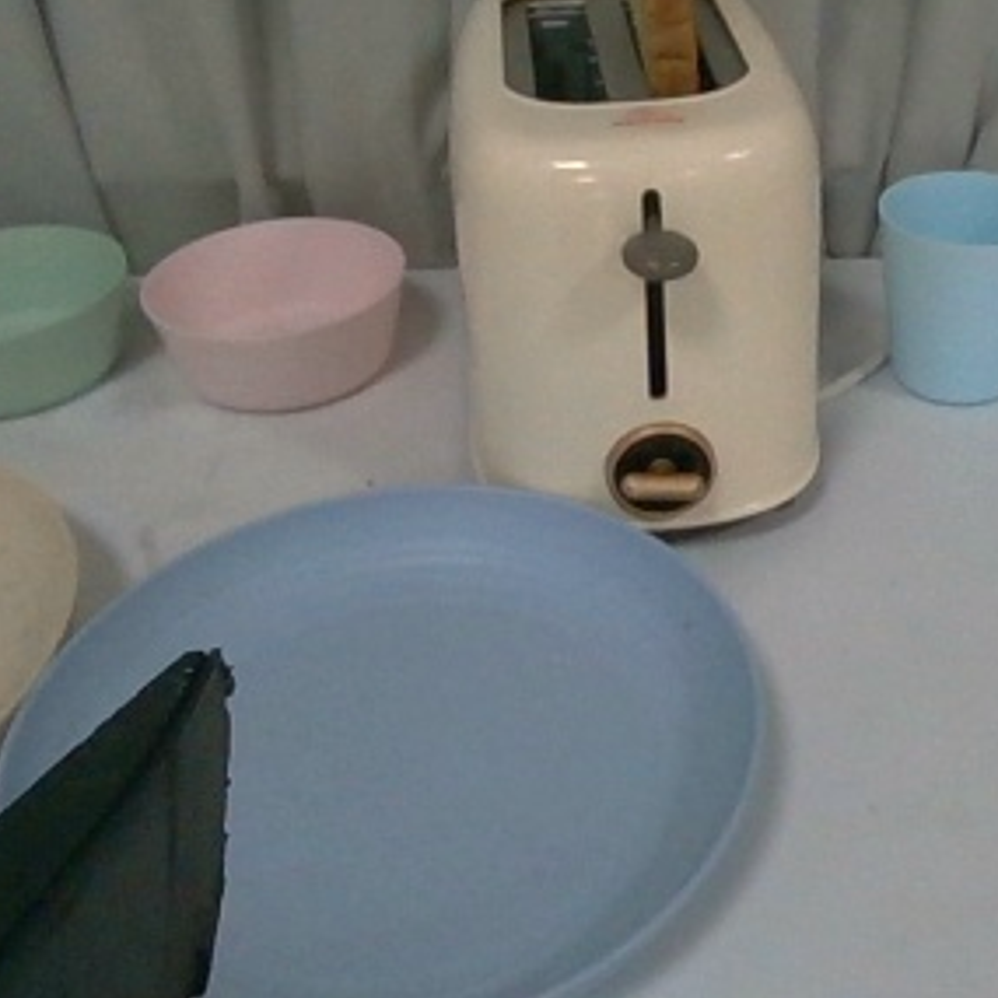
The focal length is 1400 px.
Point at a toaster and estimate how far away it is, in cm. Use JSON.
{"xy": [639, 232], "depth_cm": 45.8}
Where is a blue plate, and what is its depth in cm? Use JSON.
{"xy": [499, 716], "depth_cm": 44.8}
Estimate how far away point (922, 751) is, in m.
0.44
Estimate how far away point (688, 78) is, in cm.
51.2
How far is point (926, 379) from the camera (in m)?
0.61
